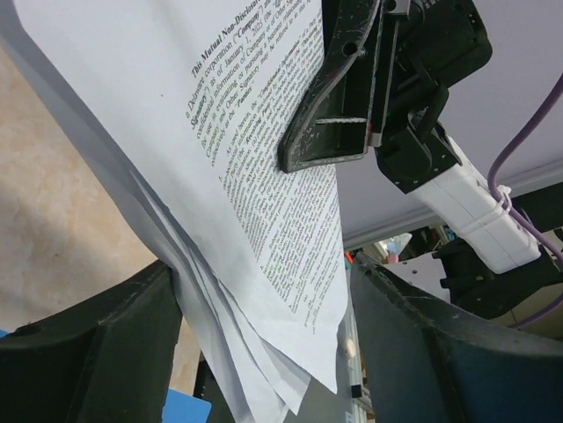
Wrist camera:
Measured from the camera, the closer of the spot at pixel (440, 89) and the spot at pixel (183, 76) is the spot at pixel (183, 76).
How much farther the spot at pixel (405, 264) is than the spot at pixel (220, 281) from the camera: 36.9 cm.
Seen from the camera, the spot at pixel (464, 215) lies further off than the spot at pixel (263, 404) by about 19.6 cm.
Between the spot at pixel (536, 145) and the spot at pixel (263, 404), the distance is 75.9 cm.
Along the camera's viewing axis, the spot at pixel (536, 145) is 73.7 cm out.
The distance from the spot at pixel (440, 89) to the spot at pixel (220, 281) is 25.9 cm.
